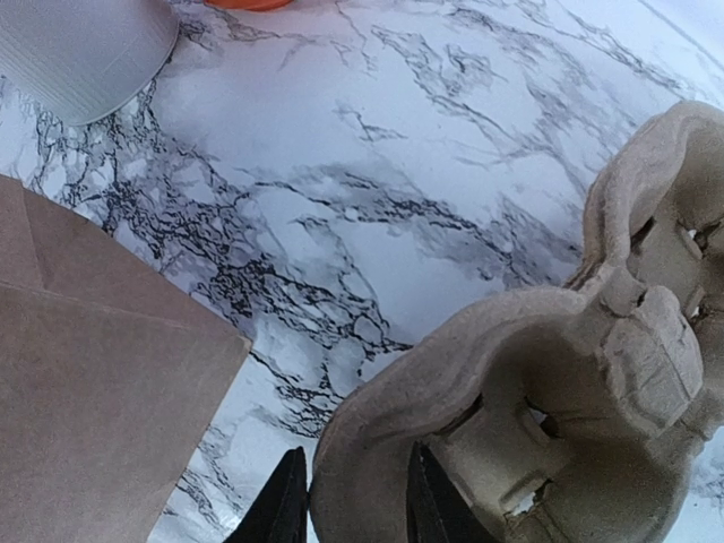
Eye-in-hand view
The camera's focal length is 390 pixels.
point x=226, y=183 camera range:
17.1 cm.
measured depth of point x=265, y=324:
15.6 cm.
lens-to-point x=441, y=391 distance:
8.9 cm.
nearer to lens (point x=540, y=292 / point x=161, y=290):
Point x=540, y=292.
